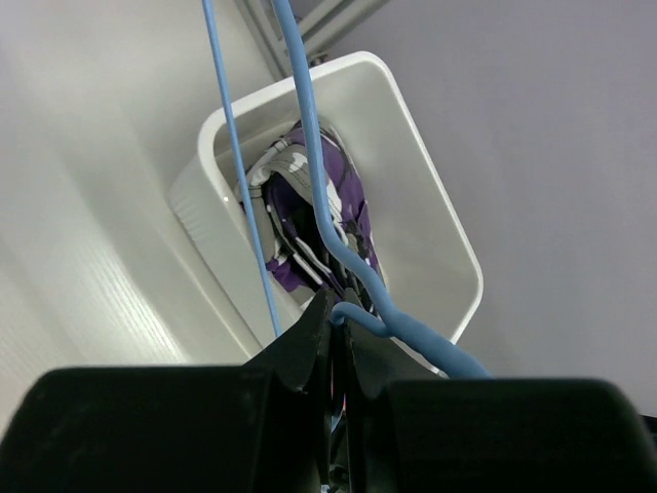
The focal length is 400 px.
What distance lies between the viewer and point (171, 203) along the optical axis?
43.2cm

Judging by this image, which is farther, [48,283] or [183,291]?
[183,291]

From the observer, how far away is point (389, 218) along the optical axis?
0.58 metres

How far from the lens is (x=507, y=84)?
0.47 meters

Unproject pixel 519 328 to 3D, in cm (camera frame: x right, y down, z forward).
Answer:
(29.0, 12.6, 62.1)

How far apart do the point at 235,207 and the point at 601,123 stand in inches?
15.56

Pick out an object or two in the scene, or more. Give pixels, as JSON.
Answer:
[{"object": "hanger", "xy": [313, 154]}]

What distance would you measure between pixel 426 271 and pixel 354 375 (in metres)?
0.53

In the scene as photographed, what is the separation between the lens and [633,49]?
38.2 cm

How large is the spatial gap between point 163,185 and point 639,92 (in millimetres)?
504

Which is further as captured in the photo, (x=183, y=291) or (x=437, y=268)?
(x=437, y=268)

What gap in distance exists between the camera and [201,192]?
350mm

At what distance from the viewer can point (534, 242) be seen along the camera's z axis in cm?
54.0

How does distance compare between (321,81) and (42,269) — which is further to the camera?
(321,81)

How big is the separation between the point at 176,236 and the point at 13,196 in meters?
0.15

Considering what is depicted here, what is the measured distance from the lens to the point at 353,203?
0.47 m

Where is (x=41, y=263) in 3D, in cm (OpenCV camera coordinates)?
(-26.9, 1.5, 36.5)

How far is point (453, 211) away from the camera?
0.52 metres
